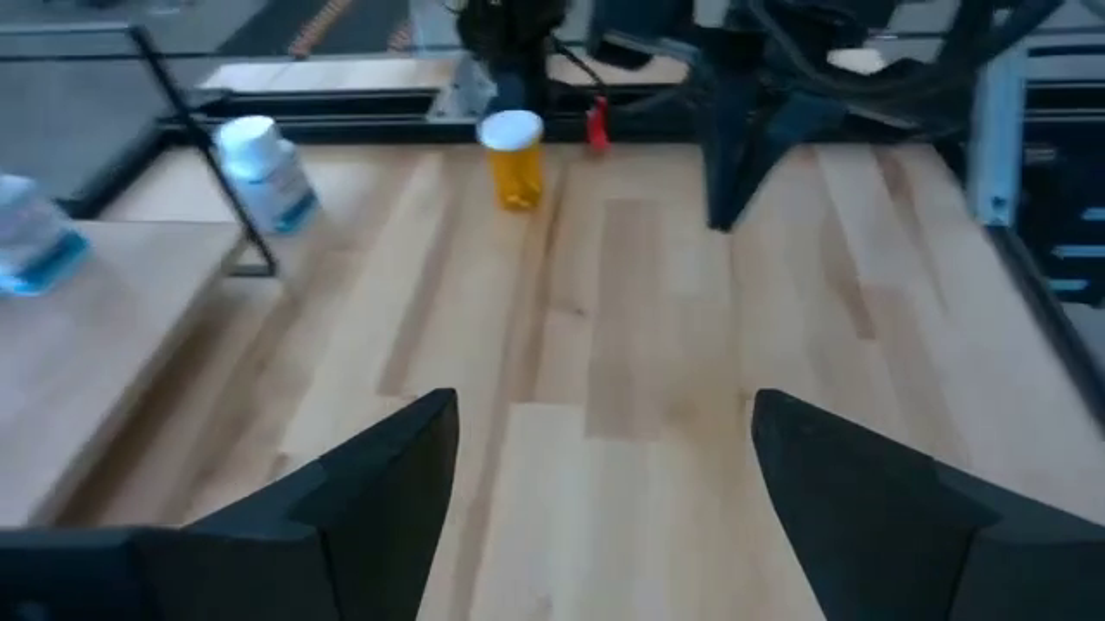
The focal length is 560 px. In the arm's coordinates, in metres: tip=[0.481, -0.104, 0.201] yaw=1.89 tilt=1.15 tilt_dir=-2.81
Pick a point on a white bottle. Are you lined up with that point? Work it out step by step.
White bottle: at (259, 161)
Going straight down, the gripper lands: below the picture
Offset right in the picture ≈ -0.234 m
Offset up in the picture ≈ 0.308 m
Picture right, in the arm's axes = (cos(yaw), sin(yaw)) = (cos(1.89), sin(1.89)) = (-0.314, 0.949)
Picture up, in the arm's axes = (-sin(yaw), cos(yaw)) = (-0.949, -0.314)
Move = offset right * picture right + offset up * picture up = -0.234 * (-0.314, 0.949) + 0.308 * (-0.949, -0.314) = (-0.219, -0.319) m
New position = tip + move = (0.481, -0.104) + (-0.219, -0.319) = (0.262, -0.423) m
Length of the move = sqrt((-0.219)^2 + (-0.319)^2) = 0.387 m
Lined up (within 0.02 m)? 0.387 >= 0.02, so no
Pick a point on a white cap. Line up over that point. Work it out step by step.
White cap: at (508, 130)
Going straight down, the gripper lands: below the picture
Offset right in the picture ≈ -0.051 m
Offset up in the picture ≈ 0.335 m
Picture right, in the arm's axes = (cos(yaw), sin(yaw)) = (cos(1.89), sin(1.89)) = (-0.314, 0.949)
Picture up, in the arm's axes = (-sin(yaw), cos(yaw)) = (-0.949, -0.314)
Move = offset right * picture right + offset up * picture up = -0.051 * (-0.314, 0.949) + 0.335 * (-0.949, -0.314) = (-0.302, -0.154) m
New position = tip + move = (0.481, -0.104) + (-0.302, -0.154) = (0.179, -0.258) m
Length of the move = sqrt((-0.302)^2 + (-0.154)^2) = 0.339 m
Already lined up (within 0.02 m)? 0.339 >= 0.02, so no
